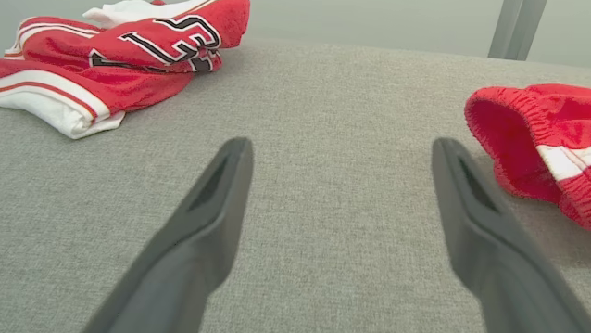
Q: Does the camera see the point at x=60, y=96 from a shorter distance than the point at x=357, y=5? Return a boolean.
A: True
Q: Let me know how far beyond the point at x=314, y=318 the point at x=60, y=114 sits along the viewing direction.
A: 10.0cm
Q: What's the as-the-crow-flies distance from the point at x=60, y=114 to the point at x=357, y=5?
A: 56.2cm
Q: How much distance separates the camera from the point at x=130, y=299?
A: 6.9cm
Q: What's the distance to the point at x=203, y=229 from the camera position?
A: 8.0cm
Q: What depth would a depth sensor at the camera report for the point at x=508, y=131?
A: 27.8cm
